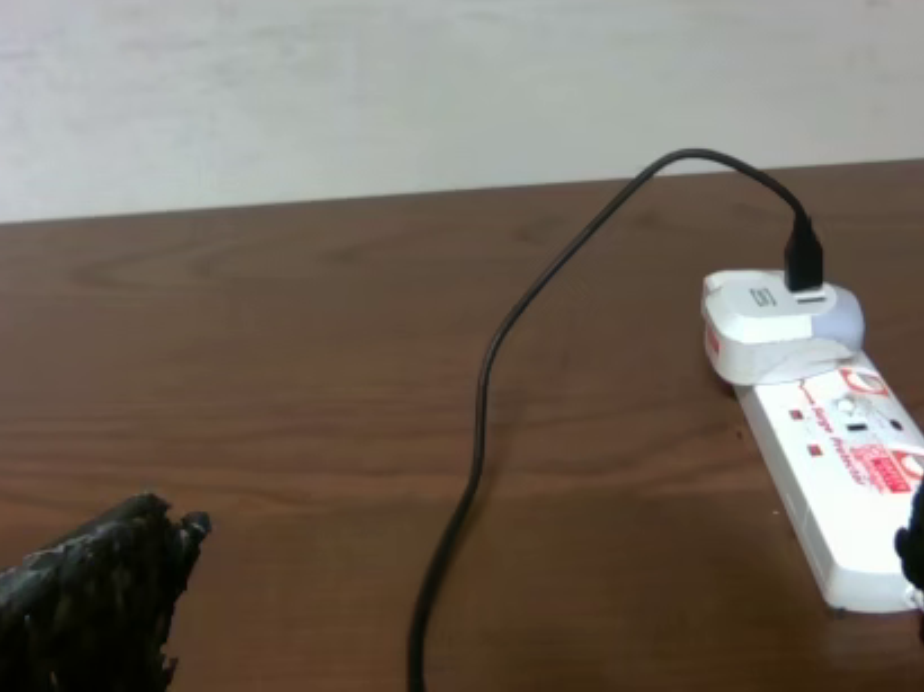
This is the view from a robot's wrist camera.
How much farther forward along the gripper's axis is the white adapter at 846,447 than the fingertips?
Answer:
178 mm
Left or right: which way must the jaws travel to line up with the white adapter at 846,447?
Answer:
Right
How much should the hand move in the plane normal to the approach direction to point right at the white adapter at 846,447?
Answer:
Right 135 mm / down 118 mm
